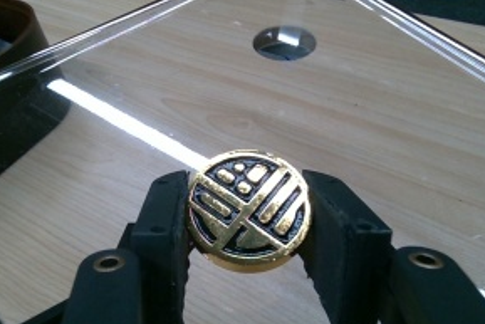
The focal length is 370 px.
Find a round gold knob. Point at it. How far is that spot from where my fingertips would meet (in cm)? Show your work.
Where the fingertips would meet: pixel (241, 194), depth ≈ 11.2 cm
Round gold knob: pixel (249, 212), depth ≈ 8.9 cm
Ahead = object depth - fingertip depth = 8.9 - 11.2 = -2.3 cm
Right of the fingertips ≈ 0.0 cm
Down from the fingertips ≈ 0.3 cm
Straight-line distance = √(ahead² + right² + down²) = √((-2.3)² + 0.0² + 0.3²) = 2.3 cm
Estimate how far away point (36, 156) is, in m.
0.236
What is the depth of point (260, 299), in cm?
16.7
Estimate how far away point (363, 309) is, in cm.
7.5
